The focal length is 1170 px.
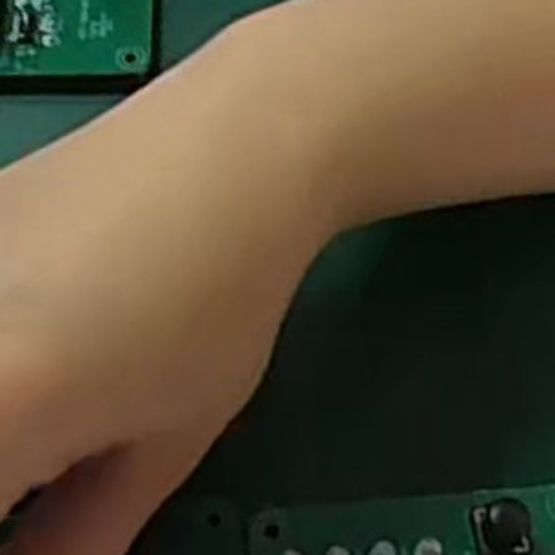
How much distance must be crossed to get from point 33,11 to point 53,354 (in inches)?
6.38

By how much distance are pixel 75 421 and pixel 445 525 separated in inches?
3.84

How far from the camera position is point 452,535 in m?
0.26

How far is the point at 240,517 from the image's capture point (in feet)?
0.85

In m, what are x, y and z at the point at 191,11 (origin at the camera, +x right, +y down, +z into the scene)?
(-0.026, -0.080, 0.346)

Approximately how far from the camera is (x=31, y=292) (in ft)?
0.66

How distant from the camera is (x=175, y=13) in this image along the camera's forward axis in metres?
0.34

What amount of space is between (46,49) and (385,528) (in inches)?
6.38

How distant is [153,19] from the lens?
1.090 feet

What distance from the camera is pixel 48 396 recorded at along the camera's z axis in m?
0.20

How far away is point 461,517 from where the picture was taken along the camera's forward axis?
262mm

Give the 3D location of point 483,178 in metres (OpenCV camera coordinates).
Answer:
(0.046, -0.022, 0.261)

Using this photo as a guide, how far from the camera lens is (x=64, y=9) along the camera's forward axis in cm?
33.1

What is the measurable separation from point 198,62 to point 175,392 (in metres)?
0.07

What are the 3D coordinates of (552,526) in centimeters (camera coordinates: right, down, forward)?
(6.1, 5.5, 26.2)

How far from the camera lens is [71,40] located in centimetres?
32.5
